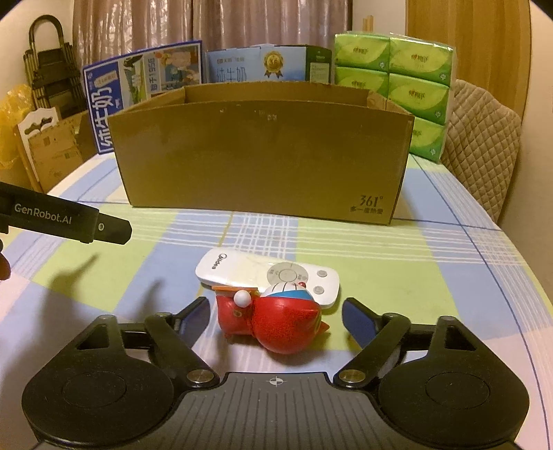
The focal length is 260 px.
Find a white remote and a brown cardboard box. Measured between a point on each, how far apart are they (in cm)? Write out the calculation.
White remote: pixel (221, 266), depth: about 20.7 cm
Brown cardboard box: pixel (306, 149), depth: about 23.3 cm
Gap in the image plane: about 12.9 cm
Depth gap = 23.3 - 20.7 = 2.6 cm
Total distance = sqrt(gap in the image plane^2 + depth gap^2) = sqrt(12.9^2 + 2.6^2) = 13.2 cm
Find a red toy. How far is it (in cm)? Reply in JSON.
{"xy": [283, 317], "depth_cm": 11.8}
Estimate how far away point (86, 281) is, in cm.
20.4
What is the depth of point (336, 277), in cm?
19.8
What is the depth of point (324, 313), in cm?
18.8
